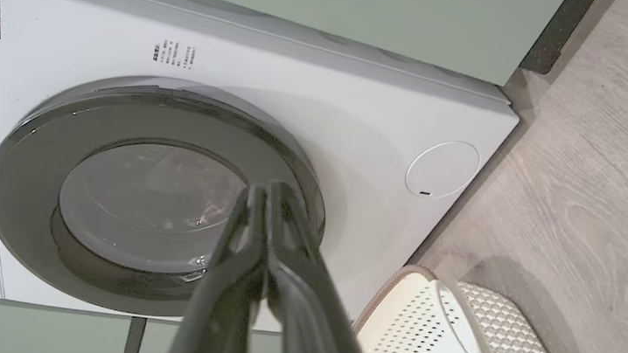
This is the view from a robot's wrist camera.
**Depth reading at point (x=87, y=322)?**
815 millimeters

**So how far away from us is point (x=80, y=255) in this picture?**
680 millimeters

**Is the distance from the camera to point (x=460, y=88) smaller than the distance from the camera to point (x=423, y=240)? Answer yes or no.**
Yes

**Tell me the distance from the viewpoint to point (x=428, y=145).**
649 millimeters

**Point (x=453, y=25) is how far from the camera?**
527 millimeters

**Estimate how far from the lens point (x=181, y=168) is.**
610 millimeters

